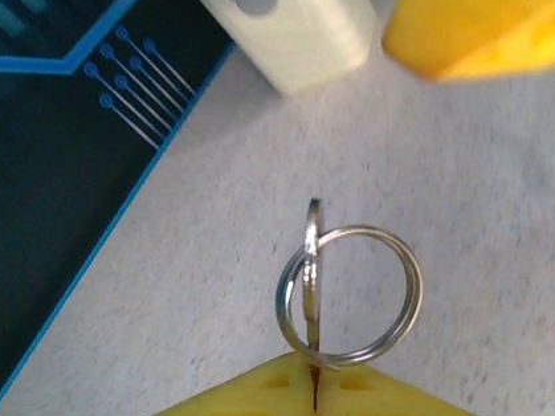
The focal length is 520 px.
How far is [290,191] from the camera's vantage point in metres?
0.47

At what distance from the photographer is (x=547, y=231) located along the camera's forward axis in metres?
0.29

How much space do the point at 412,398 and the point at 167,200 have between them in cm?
54.9

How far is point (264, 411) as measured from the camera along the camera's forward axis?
7.1 centimetres

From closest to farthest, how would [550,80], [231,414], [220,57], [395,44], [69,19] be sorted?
[231,414] < [395,44] < [550,80] < [69,19] < [220,57]

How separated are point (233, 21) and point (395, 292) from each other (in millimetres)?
326

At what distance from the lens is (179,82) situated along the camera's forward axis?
77.3 cm

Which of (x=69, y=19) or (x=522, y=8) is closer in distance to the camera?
(x=522, y=8)

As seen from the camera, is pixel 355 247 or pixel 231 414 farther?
pixel 355 247

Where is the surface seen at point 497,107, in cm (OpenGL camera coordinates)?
(16.6, 7.5, -37.7)

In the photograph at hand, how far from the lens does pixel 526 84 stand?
37.2 cm

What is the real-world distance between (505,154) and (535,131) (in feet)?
0.08

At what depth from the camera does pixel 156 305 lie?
0.48 m

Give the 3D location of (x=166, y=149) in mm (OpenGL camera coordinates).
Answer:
(-157, 84, -740)

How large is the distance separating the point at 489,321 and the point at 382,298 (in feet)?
0.24

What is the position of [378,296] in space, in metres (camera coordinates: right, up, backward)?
(0.066, -0.058, -0.337)

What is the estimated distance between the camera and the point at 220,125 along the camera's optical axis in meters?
0.64

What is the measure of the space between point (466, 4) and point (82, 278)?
1.923ft

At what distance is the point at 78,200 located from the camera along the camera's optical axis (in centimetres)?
66.1

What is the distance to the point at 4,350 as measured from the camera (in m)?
0.59

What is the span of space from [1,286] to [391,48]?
60.7 centimetres

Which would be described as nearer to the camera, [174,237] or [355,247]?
[355,247]

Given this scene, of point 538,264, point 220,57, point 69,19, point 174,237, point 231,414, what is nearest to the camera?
point 231,414
